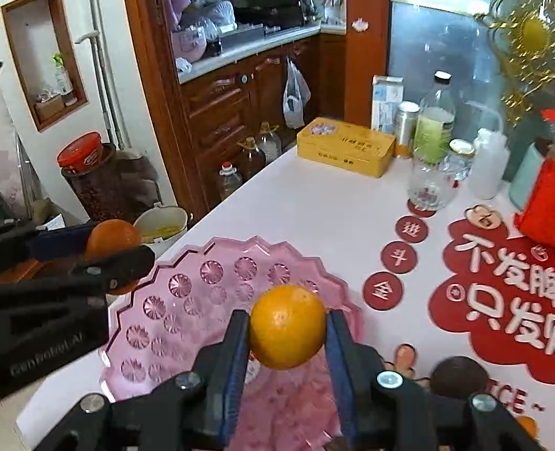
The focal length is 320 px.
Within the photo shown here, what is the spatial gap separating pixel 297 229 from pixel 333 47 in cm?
188.5

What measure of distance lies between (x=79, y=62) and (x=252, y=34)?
2.873 feet

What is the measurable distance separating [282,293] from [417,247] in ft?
1.293

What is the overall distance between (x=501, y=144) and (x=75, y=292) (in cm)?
61.4

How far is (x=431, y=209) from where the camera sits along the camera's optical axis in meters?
0.508

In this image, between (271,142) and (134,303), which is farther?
(271,142)

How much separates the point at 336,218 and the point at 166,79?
0.894 m

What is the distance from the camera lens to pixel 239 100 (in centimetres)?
152.3

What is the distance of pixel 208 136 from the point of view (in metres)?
1.438

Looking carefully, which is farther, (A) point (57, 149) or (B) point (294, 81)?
(B) point (294, 81)

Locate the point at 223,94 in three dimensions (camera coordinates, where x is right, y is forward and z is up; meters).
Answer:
(-0.255, 1.420, 0.622)

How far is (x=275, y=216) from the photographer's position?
1.711ft

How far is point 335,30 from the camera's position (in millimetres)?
1834

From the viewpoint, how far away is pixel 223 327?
0.374m

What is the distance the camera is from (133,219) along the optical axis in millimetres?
1396

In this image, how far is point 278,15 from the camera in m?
1.687

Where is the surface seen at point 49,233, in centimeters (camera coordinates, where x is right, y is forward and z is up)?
(-13.3, 15.3, -0.4)

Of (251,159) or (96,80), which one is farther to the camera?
(251,159)

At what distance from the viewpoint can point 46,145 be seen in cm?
113.1

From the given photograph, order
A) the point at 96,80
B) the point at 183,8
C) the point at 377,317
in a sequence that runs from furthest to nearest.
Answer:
the point at 96,80, the point at 183,8, the point at 377,317

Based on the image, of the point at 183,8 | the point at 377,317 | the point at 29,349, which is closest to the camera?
the point at 29,349

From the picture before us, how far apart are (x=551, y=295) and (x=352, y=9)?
2.132ft

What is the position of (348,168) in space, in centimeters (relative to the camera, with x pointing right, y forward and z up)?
(13.5, 60.0, 11.0)
